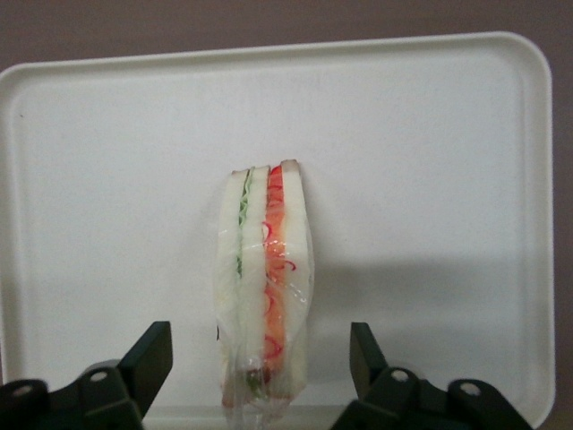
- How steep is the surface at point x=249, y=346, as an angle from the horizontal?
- 41°
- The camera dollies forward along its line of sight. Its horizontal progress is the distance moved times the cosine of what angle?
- 86°
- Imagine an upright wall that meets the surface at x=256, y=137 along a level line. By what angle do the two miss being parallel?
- 90°
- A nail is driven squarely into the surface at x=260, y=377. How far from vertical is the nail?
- 21°
